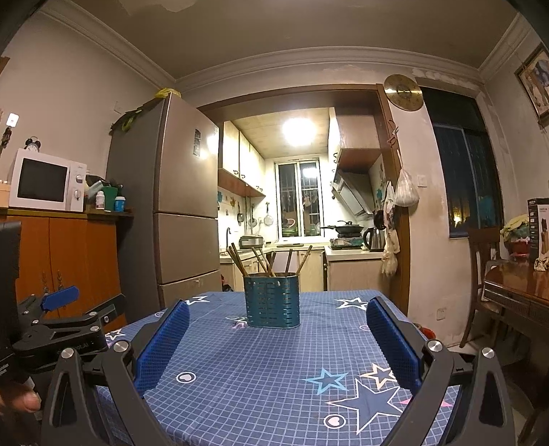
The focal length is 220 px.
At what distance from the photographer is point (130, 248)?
1027 millimetres

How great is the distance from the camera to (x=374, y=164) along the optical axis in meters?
2.077

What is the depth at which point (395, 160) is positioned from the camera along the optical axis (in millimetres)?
1370

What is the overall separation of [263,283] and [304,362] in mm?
239

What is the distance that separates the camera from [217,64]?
1.627m

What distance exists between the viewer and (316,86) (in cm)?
152.2

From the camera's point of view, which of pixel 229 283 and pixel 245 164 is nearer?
pixel 229 283

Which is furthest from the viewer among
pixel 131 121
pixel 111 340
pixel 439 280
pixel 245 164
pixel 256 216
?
pixel 256 216

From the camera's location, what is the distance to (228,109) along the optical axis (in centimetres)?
175.3

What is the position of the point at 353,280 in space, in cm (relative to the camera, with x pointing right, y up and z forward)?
(63.2, -45.7, 165.8)

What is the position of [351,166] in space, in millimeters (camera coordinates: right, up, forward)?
(813, 613, 2219)

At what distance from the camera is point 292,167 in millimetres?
3894

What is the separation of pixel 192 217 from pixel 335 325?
3.247 feet

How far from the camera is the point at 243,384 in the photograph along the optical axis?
0.288m

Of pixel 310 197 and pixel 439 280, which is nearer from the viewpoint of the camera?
pixel 439 280

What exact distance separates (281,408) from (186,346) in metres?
0.288

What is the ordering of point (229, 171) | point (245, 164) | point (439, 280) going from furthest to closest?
1. point (245, 164)
2. point (229, 171)
3. point (439, 280)

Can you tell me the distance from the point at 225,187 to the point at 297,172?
1467 millimetres

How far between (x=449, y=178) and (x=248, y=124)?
7.460 feet

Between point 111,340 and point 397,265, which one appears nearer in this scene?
point 111,340

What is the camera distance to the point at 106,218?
878mm

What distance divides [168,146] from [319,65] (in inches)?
55.97

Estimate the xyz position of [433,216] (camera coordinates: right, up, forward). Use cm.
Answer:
(113.8, 6.2, 128.9)
